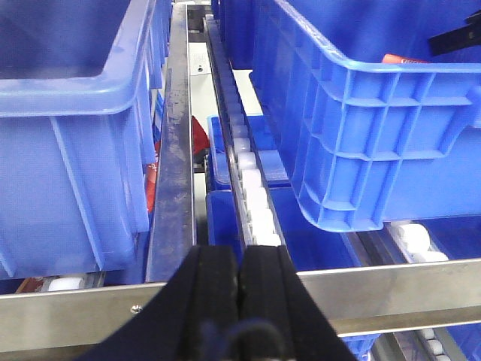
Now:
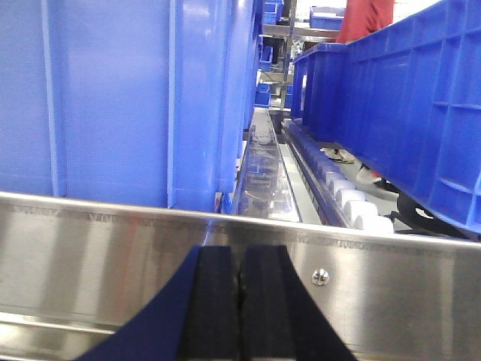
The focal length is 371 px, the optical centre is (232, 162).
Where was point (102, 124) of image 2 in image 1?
[77, 237]
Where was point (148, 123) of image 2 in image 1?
[113, 232]
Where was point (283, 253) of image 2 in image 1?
on the gripper
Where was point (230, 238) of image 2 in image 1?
hidden
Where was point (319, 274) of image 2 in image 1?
hidden
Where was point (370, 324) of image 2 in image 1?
hidden
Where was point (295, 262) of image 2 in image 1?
hidden
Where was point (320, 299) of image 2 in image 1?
hidden
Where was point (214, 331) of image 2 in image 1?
on the gripper
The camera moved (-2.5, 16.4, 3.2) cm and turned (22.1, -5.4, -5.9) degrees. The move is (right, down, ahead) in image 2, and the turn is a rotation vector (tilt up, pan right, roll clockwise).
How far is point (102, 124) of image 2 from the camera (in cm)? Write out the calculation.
Match in image 1: (77, 237)
Lens distortion: small
Corrected for the turn = (77, 237) rotated by (-22.1, 5.4, 5.9) degrees = (80, 383)
Shift in y = 383 − 124 = 259 px
Pixels from centre = 383 − 162 = 221 px
Depth = (focal length × move down − pixels from centre × move ahead) ÷ shift = (371 × 16.4 − 221 × 3.2) ÷ 259 = (6084.4 − 707.2) ÷ 259 = 5377.2 ÷ 259 = 20.8 cm
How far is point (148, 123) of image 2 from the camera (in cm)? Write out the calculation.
Match in image 1: (113, 232)
Lens distortion: small
Corrected for the turn = (113, 232) rotated by (-22.1, 5.4, 5.9) degrees = (120, 382)
Shift in y = 382 − 123 = 259 px
Pixels from centre = 382 − 162 = 220 px
Depth = (focal length × move down − pixels from centre × move ahead) ÷ shift = (371 × 16.4 − 220 × 3.2) ÷ 259 = (6084.4 − 704) ÷ 259 = 5380.4 ÷ 259 = 20.8 cm
